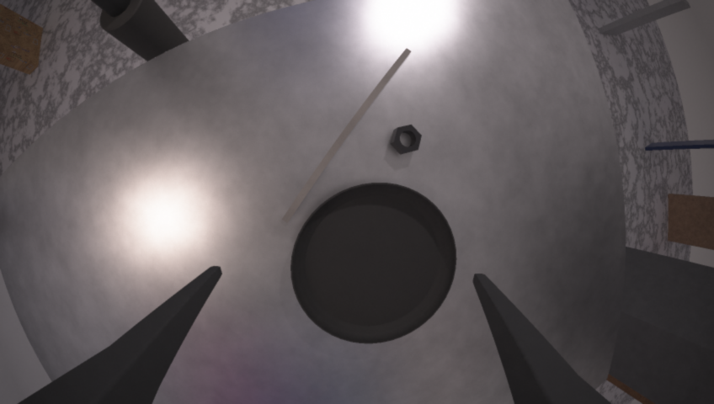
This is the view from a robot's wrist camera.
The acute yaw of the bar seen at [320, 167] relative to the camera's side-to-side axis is 55 deg.
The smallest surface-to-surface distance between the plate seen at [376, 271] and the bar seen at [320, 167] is 2.2 centimeters.
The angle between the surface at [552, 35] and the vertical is 90 deg.
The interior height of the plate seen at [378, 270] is 2.0 centimeters.
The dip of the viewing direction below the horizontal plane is 80 deg.
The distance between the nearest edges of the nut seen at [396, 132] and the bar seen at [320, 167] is 4.1 centimeters.
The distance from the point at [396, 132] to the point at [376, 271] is 17.1 centimeters.
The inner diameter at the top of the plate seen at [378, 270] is 20.1 centimeters.
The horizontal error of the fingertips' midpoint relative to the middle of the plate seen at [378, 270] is 9.3 centimeters.
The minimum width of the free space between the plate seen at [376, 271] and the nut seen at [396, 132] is 3.9 centimeters.
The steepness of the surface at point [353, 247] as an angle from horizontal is 0 deg.
